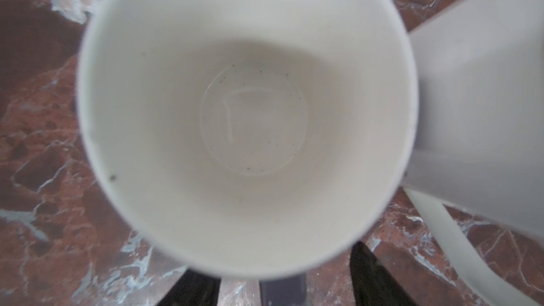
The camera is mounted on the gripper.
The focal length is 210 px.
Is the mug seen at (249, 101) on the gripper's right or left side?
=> I'd say left.
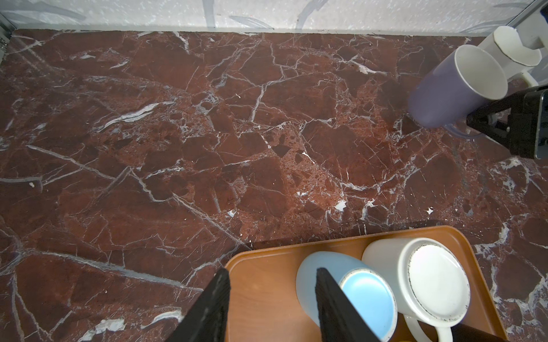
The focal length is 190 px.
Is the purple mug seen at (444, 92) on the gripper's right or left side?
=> I'd say right.
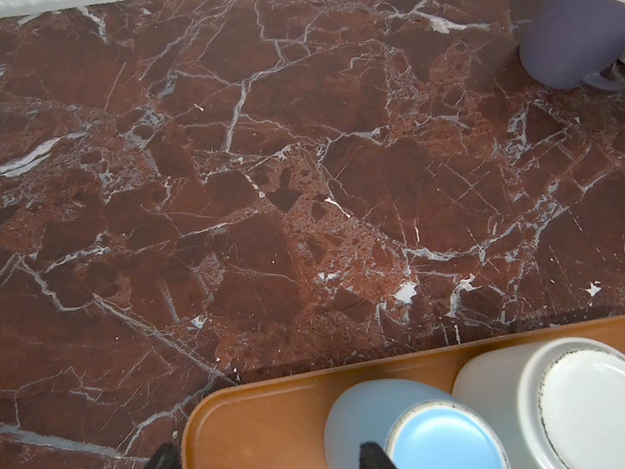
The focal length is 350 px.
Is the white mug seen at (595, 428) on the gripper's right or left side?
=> I'd say right.
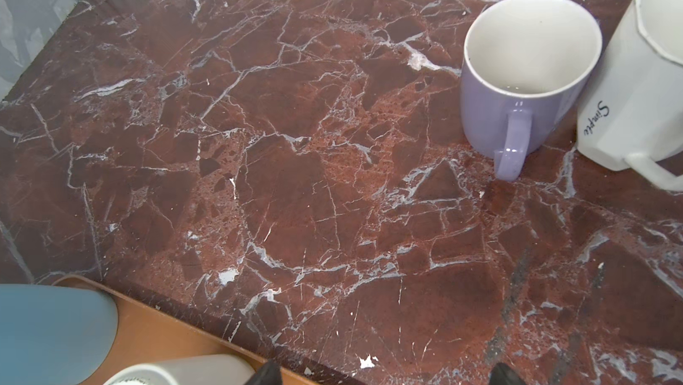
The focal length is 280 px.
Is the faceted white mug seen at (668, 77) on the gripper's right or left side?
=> I'd say right.
